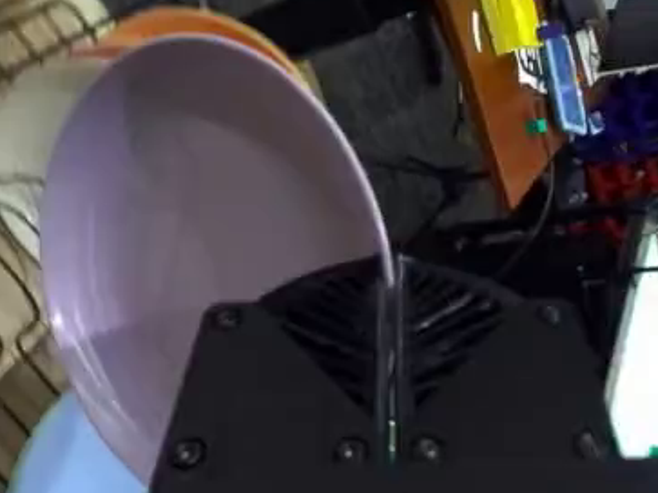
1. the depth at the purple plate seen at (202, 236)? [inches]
9.3
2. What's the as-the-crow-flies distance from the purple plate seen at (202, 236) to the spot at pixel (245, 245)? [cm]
1.8
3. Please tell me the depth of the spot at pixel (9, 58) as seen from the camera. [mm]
461
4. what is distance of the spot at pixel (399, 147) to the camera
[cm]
272.2
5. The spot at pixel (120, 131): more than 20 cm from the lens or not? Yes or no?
Yes
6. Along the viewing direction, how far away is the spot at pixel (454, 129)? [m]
3.163
